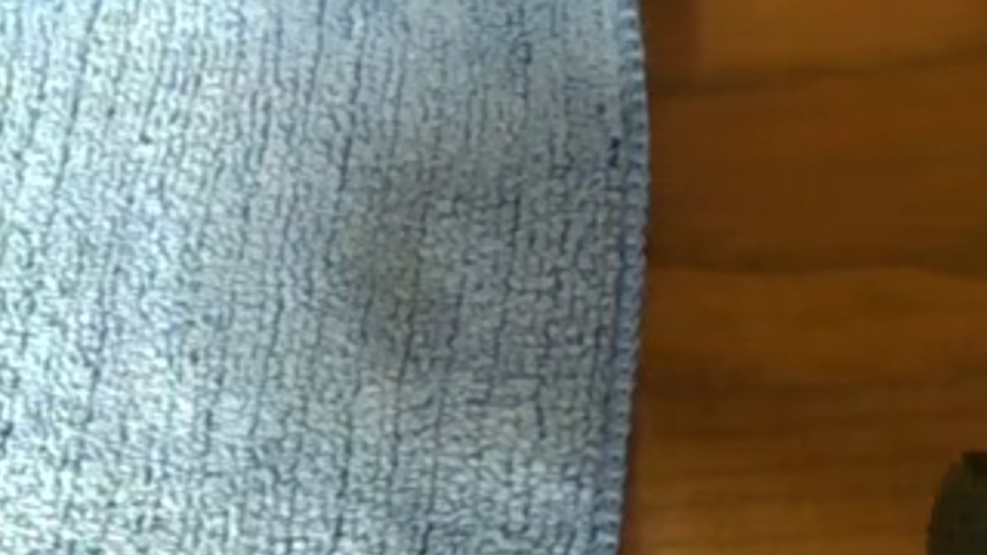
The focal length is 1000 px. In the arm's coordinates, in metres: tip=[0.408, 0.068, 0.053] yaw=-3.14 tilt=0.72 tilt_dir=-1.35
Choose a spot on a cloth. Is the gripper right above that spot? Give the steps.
Cloth: at (115, 177)
Going straight down, the gripper lands at: (514, 495)
Offset right in the picture ~ -0.071 m
Offset up in the picture ~ 0.053 m
Picture right, in the arm's axes = (cos(yaw), sin(yaw)) = (cos(-3.14), sin(-3.14)) = (-1.000, -0.002)
Picture up, in the arm's axes = (-sin(yaw), cos(yaw)) = (0.002, -1.000)
Move = offset right * picture right + offset up * picture up = -0.071 * (-1.000, -0.002) + 0.053 * (0.002, -1.000) = (0.071, -0.053) m
New position = tip + move = (0.408, 0.068) + (0.071, -0.053) = (0.479, 0.015) m
Distance to move = sqrt(0.071**2 + (-0.053)**2) = 0.089 m
Lined up (within 0.02 m)? 0.089 >= 0.02, so no
